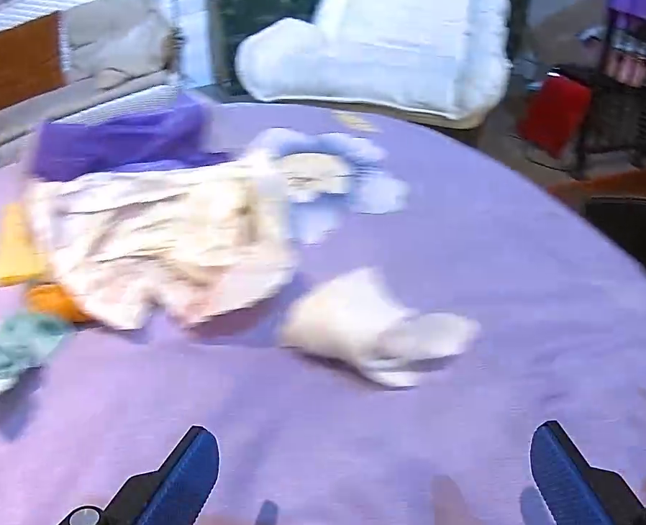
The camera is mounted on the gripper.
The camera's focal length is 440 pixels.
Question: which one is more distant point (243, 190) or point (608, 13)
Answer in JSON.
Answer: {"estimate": "point (608, 13)"}

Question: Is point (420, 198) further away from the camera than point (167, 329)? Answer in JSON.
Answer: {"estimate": true}

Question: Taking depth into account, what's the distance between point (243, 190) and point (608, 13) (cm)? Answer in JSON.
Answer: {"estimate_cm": 141.4}

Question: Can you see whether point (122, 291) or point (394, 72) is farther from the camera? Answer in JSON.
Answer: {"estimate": "point (394, 72)"}

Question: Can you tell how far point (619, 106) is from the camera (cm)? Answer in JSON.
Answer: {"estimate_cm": 136.0}

